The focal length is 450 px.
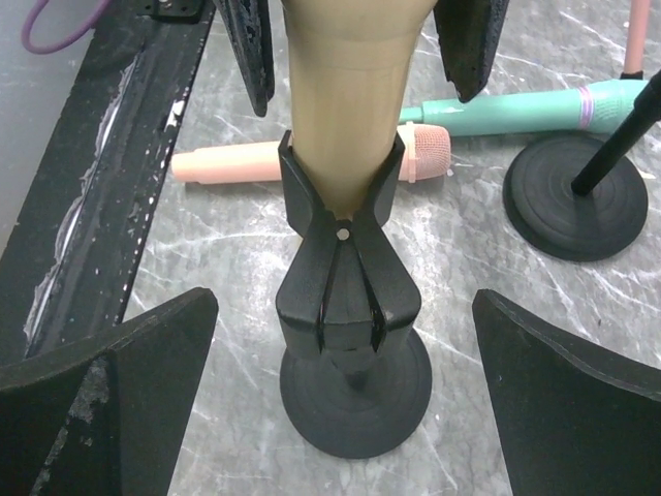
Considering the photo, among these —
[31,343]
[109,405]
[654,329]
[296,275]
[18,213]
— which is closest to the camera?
[109,405]

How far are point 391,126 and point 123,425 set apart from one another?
0.095 m

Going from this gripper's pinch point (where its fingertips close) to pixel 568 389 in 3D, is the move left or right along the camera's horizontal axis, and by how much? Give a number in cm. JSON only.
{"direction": "right", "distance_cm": 4.0}

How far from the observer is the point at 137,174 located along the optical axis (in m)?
0.417

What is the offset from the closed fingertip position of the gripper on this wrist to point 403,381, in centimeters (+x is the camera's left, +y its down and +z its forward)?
(-4.8, 7.6, 16.5)

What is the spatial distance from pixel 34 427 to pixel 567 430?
9.1cm

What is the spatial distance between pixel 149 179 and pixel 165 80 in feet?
0.374

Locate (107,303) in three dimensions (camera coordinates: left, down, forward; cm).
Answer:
(17.9, 4.5, 37.3)

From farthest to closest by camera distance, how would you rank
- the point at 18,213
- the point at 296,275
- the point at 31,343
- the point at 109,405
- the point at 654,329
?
the point at 18,213 > the point at 31,343 > the point at 654,329 > the point at 296,275 > the point at 109,405

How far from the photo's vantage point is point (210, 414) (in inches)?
13.09

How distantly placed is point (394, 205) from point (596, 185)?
6.48 inches

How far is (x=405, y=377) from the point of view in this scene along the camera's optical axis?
0.315m

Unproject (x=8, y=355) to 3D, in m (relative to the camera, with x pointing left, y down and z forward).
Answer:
(0.249, 0.084, 0.360)

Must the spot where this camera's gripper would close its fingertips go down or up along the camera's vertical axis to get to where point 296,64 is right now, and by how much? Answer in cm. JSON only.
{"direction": "up", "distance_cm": 6.1}

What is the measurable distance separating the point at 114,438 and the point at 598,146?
15.87 inches

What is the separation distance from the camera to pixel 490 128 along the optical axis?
37.8cm

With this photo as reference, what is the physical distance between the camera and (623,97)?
35.3 cm

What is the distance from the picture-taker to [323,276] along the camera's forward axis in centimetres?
12.5

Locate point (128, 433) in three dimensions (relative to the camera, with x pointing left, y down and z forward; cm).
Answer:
(4.4, 4.0, 10.0)

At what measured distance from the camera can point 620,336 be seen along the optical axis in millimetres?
322

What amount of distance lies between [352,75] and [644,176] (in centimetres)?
37.8

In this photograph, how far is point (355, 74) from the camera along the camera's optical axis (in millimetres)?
102

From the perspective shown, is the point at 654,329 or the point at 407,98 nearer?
the point at 654,329

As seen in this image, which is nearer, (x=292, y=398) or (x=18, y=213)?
(x=292, y=398)

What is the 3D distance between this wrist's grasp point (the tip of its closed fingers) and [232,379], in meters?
0.221

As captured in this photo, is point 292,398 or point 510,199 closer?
point 292,398

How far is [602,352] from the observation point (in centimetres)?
9.0
